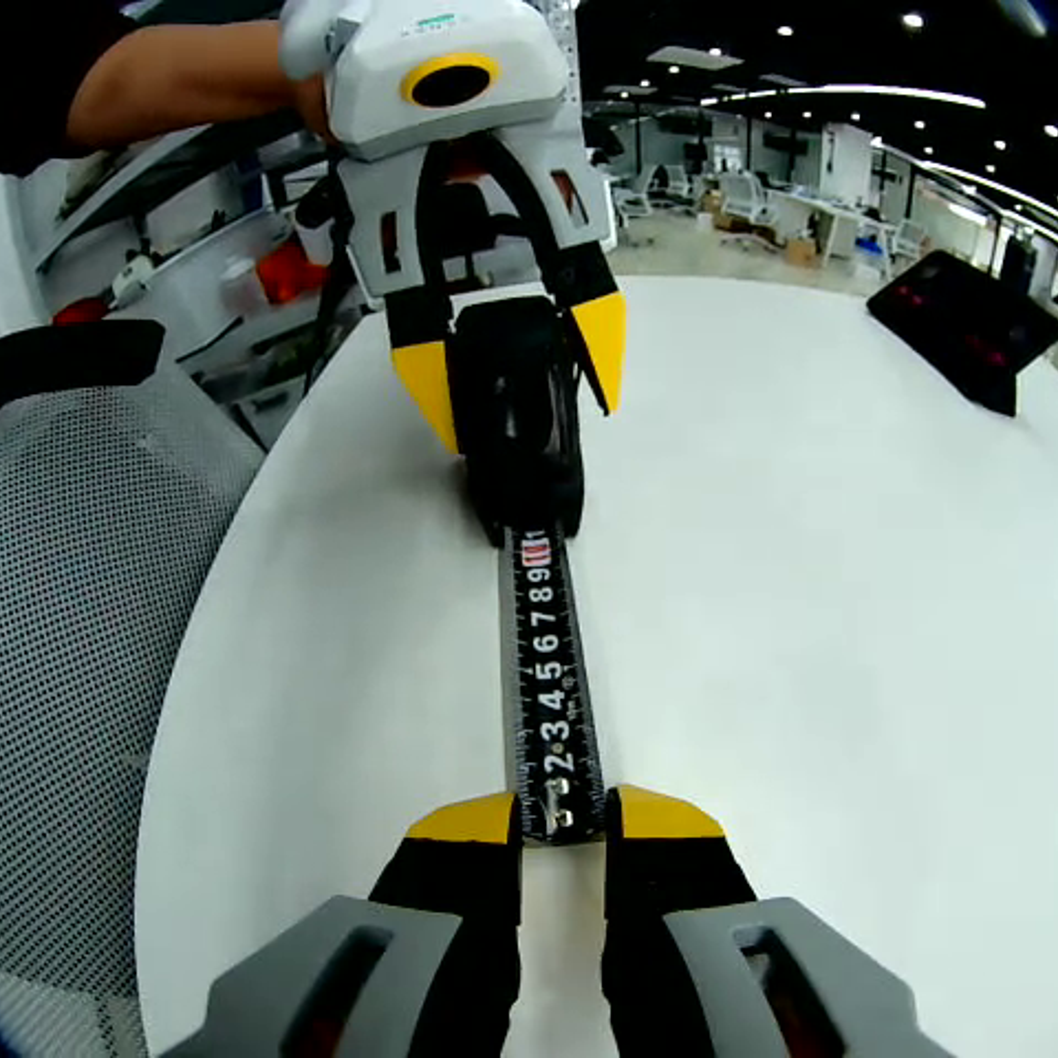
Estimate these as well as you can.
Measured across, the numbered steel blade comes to 23 millimeters.
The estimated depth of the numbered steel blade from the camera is 118 millimeters.
